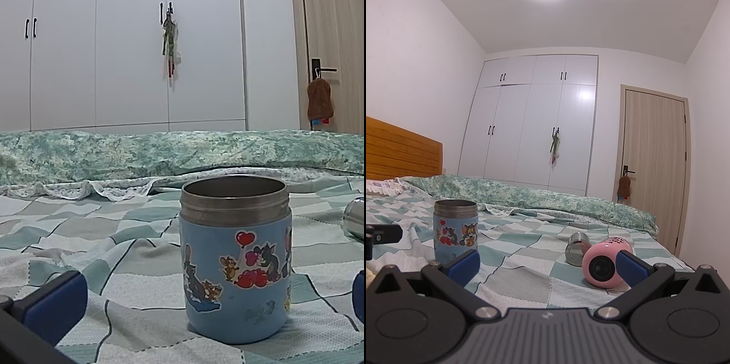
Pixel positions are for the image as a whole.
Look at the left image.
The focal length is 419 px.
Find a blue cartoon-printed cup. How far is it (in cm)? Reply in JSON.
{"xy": [237, 262], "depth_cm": 26.6}
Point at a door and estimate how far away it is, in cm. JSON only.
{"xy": [363, 45], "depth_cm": 226.1}
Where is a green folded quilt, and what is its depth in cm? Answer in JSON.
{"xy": [139, 153], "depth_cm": 118.4}
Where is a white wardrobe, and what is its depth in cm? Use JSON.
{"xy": [112, 11], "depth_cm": 224.4}
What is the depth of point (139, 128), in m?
2.287
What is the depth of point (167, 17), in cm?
222.9
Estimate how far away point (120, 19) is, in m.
2.247
